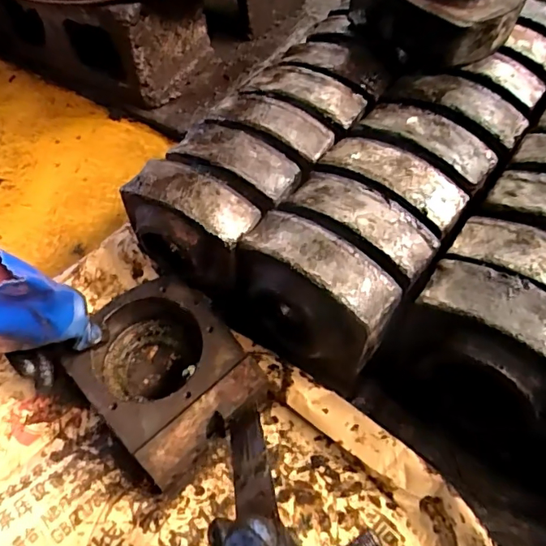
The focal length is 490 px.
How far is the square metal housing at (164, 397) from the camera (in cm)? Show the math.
Endpoints: (97, 313), (204, 448)
Actual size ≈ 19.1 cm
Size in pixels = √((204 - 97)² + (448 - 313)²) = 172 px
Depth = focal length × actual size / size in pixels = 490 × 19.1 / 172 = 54.4 cm
